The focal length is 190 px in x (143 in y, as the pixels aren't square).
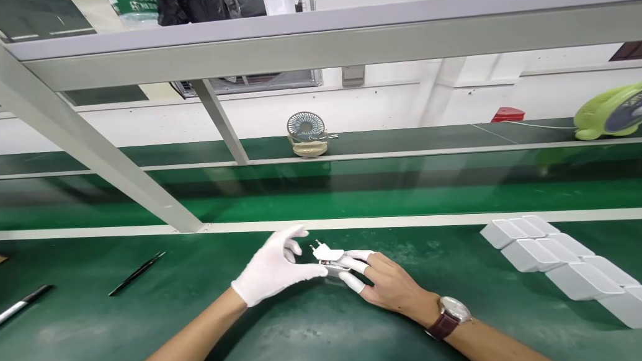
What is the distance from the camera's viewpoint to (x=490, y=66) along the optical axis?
1527 mm

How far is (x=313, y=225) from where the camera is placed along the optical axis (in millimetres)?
363

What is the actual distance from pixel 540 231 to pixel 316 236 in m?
0.45

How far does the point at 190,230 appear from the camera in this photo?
50.2 cm

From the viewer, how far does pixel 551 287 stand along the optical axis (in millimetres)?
313

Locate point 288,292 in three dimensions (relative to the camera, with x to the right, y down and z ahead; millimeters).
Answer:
(-59, 271, 327)

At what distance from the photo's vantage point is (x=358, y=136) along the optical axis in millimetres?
1084

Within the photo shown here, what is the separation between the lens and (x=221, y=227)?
0.49m

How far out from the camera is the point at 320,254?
0.32m

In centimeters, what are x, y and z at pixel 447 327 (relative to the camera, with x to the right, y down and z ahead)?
(16.9, 26.0, 23.1)

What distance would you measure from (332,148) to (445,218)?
0.80 m

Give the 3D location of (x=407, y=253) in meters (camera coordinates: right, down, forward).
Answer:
(0.183, 0.203, 0.387)

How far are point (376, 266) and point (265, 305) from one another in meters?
0.22

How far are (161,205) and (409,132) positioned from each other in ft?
3.71

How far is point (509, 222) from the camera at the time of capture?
1.282 feet

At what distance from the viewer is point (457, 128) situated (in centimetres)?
106.5
